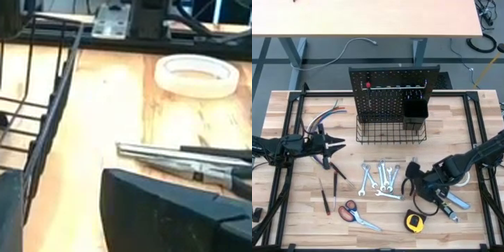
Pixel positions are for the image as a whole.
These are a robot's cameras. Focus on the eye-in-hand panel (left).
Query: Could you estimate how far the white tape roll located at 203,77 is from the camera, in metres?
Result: It's 0.632 metres away.
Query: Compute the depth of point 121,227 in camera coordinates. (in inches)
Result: The depth is 3.9 inches.
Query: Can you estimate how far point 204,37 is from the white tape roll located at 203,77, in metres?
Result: Straight line: 0.110 metres.
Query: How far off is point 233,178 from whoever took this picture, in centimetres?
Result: 42.1 centimetres from the camera.
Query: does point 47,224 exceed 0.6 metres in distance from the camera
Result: No
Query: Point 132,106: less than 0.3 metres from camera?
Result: No
